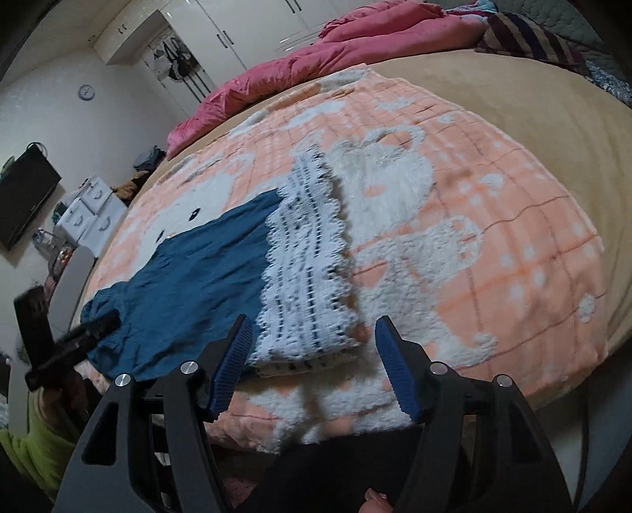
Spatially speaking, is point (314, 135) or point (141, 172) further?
point (141, 172)

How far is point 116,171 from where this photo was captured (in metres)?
1.73

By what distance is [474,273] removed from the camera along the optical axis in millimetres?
126

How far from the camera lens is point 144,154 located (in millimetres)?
1941

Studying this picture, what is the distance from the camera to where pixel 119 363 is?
240 millimetres

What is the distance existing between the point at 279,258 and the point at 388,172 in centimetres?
13.5

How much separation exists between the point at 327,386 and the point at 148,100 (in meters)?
3.75

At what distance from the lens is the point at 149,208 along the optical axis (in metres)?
0.61

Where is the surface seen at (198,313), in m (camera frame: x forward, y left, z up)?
(0.215, 0.113, -0.053)

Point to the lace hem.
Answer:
[306, 272]

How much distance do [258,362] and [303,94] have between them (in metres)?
0.63

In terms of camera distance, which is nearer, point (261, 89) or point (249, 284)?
point (249, 284)

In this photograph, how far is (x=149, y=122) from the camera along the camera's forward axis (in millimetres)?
2184

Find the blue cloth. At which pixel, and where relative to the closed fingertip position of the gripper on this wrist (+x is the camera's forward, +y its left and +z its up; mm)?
[198, 276], offset (123, 132, 17)

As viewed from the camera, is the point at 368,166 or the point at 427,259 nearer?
the point at 427,259

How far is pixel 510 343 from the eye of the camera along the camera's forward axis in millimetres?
94

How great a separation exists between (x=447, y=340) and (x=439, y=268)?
47 millimetres

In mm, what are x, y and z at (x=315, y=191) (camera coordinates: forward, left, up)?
(200, -2, 58)

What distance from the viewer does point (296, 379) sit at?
0.478 ft
